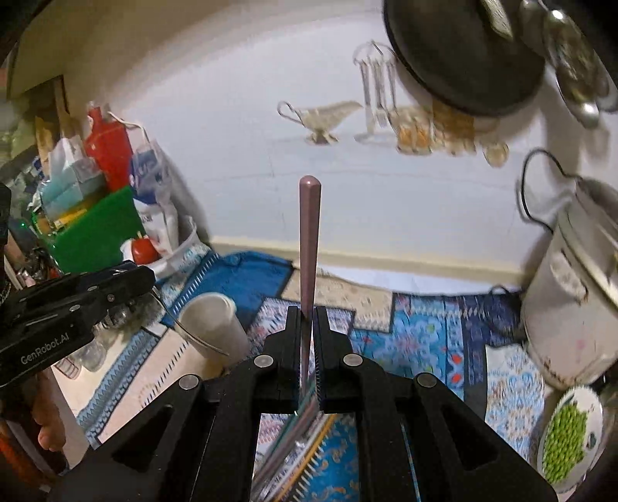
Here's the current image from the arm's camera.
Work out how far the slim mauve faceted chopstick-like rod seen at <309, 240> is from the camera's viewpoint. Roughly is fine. Approx. 4 in
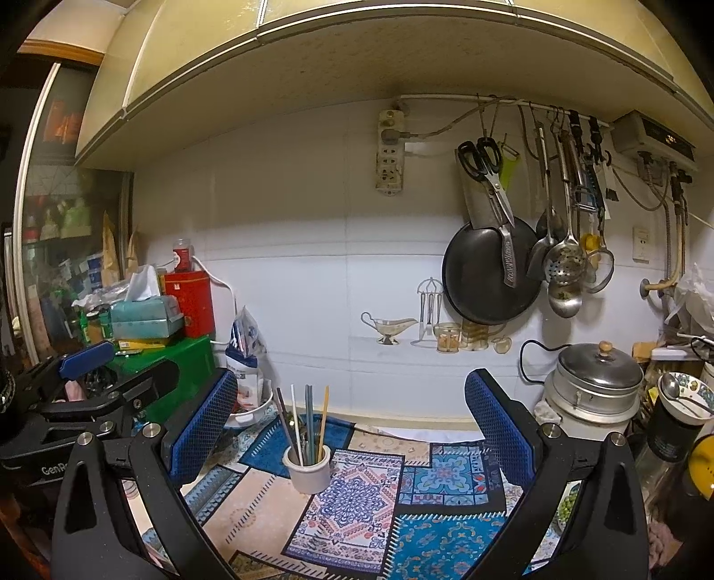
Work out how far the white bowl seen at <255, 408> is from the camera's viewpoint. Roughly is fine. Approx. 25 in
